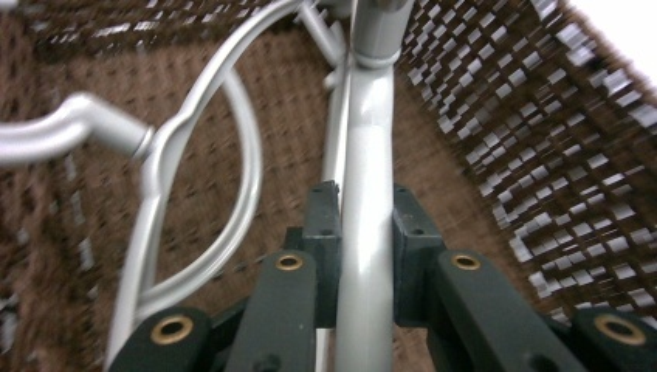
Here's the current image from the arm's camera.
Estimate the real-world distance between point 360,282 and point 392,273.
0.9 cm
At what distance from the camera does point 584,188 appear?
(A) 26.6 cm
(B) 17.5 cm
(B) 17.5 cm
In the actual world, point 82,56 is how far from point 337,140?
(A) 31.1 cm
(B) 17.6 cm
(B) 17.6 cm
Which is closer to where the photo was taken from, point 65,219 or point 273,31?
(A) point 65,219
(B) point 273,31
(A) point 65,219
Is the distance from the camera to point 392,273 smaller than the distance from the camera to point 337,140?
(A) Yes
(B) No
(A) Yes
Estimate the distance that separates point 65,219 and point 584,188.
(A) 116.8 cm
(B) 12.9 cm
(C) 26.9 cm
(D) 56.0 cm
(C) 26.9 cm
